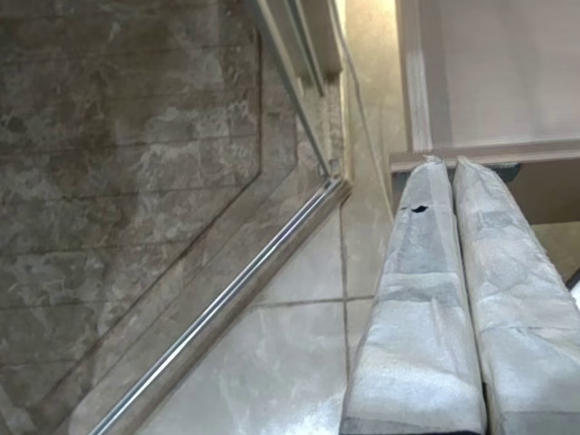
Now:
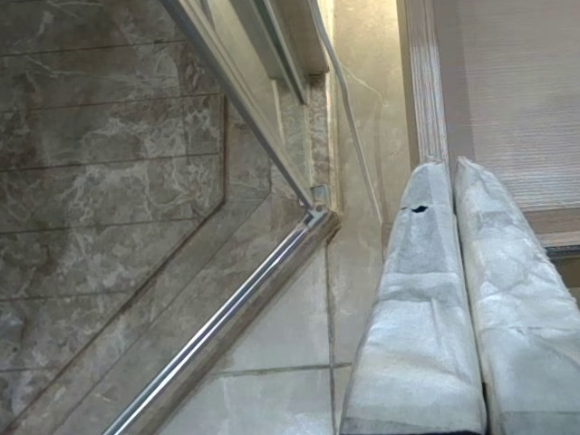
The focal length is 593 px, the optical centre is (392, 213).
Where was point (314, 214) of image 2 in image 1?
[332, 181]
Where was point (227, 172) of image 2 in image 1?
[262, 150]
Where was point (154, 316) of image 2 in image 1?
[206, 261]
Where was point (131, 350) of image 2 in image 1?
[190, 285]
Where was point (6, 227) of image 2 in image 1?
[88, 192]
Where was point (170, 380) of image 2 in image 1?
[221, 307]
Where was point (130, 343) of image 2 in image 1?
[188, 281]
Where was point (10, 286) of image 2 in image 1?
[93, 238]
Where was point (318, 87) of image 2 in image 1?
[334, 83]
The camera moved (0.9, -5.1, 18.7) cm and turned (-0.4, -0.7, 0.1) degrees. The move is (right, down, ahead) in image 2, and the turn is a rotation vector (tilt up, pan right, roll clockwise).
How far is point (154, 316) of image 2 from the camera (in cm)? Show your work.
Match in image 1: (206, 261)
Lens distortion: small
Without the rotation = (206, 261) rotated by (0.4, 0.7, -0.1) degrees = (214, 257)
Disparity in x = 214 − 154 = 60 px
Pixels from centre = 214 − 392 = -178 px
Depth = (focal length × move right − pixels from centre × move ahead) / disparity = (593 × 0.9 − (-178) × 18.7) / 60 = (533.7 − (-3328.6)) / 60 = 3862.3 / 60 = 64.4 cm
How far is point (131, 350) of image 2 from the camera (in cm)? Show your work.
Match in image 1: (190, 285)
Lens distortion: small
Without the rotation = (190, 285) rotated by (0.4, 0.7, -0.1) degrees = (198, 281)
Disparity in y = 281 − 350 = -69 px
Pixels from centre = 281 − 213 = 68 px
Depth = (focal length × move down − pixels from centre × move ahead) / disparity = (593 × (-5.1) − 68 × 18.7) / (-69) = (-3024.3 − 1271.6) / (-69) = -4295.9 / (-69) = 62.3 cm
